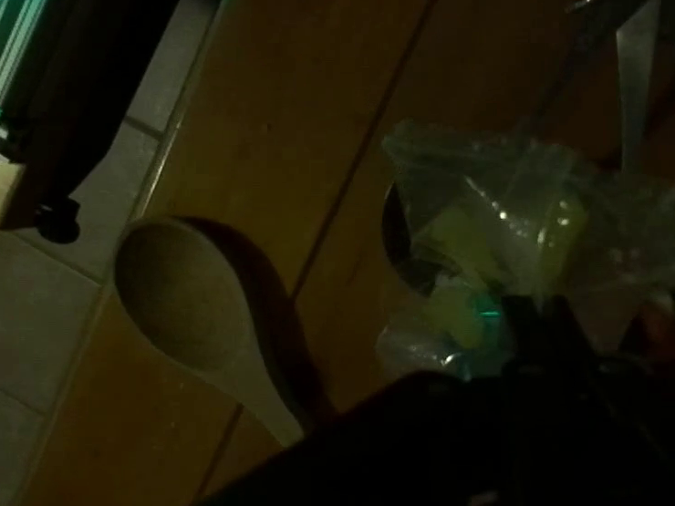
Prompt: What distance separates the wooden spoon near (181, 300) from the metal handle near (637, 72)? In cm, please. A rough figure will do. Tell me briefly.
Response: distance from the wooden spoon near (181, 300) to the metal handle near (637, 72) is roughly 21 cm

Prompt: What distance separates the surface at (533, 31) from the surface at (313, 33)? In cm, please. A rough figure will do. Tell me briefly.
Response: distance from the surface at (533, 31) to the surface at (313, 33) is roughly 9 cm

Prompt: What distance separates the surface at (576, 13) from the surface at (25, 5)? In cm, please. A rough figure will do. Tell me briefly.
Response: distance from the surface at (576, 13) to the surface at (25, 5) is roughly 34 cm

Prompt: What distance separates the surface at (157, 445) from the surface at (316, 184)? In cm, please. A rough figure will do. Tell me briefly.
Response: distance from the surface at (157, 445) to the surface at (316, 184) is roughly 15 cm

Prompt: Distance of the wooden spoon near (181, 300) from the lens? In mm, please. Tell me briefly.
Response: The depth of the wooden spoon near (181, 300) is 313 mm.

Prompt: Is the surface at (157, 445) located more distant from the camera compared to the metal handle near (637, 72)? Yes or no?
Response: Yes.

